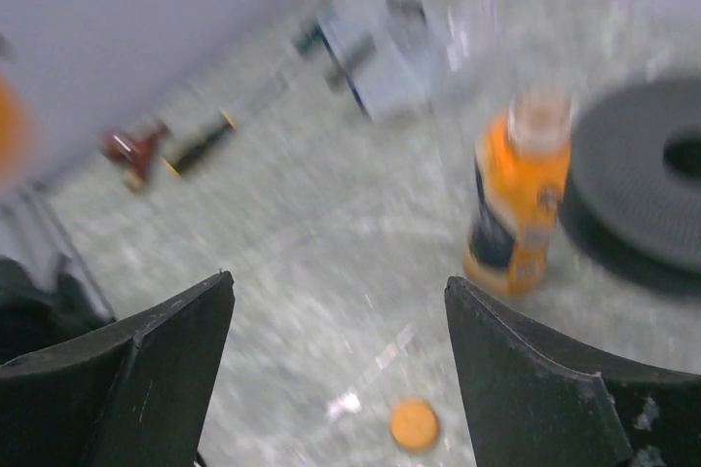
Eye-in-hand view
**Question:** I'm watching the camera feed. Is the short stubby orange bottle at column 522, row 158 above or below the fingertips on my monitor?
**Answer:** above

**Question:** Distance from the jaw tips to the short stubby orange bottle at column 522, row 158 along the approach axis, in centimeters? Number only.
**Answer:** 9.7

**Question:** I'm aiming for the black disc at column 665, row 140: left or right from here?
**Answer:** right

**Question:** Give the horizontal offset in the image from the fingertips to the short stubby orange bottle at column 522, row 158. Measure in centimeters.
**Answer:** 9.8 to the right

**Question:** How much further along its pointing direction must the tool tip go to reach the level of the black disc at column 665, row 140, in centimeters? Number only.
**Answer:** 20.7

